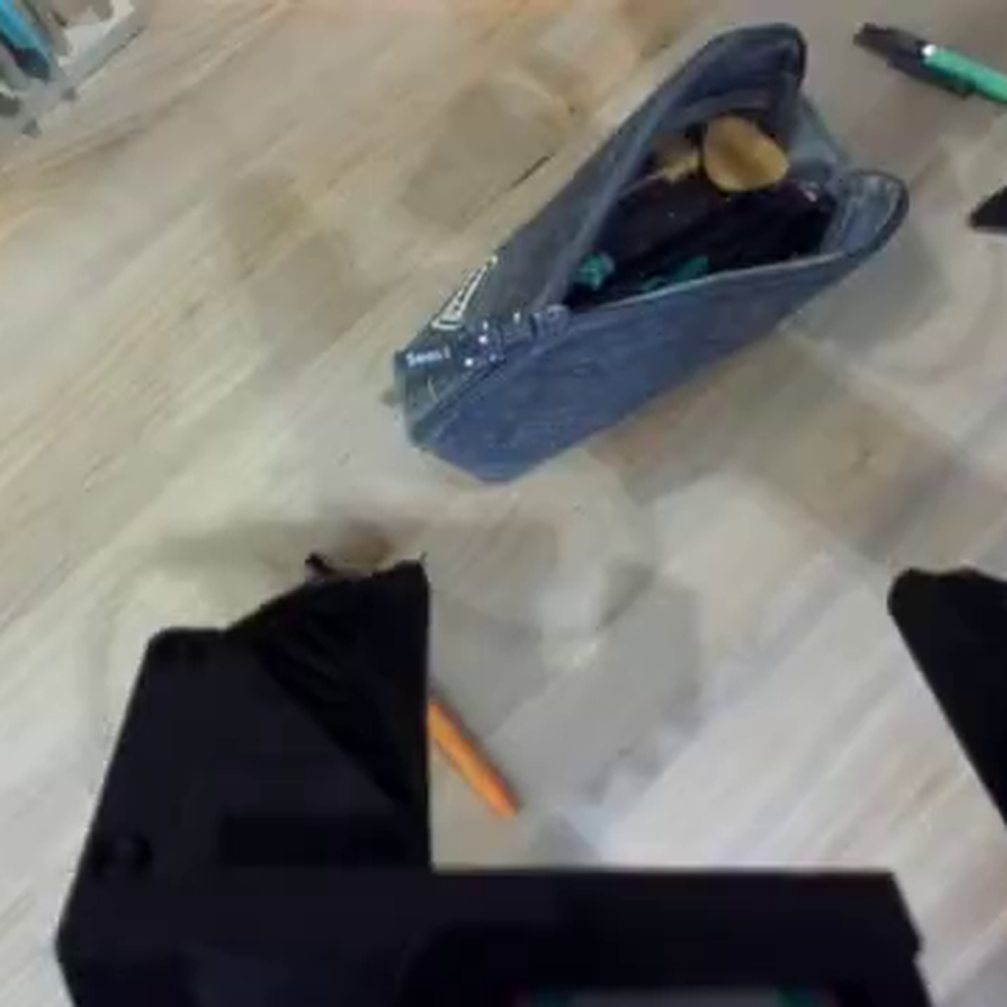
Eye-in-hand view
grip width for the bag seen at <530, 373> ... 3.8 inches.
real length of the bag seen at <530, 373> ... 9.4 inches.
viewer distance to the bag seen at <530, 373> ... 15.9 inches.
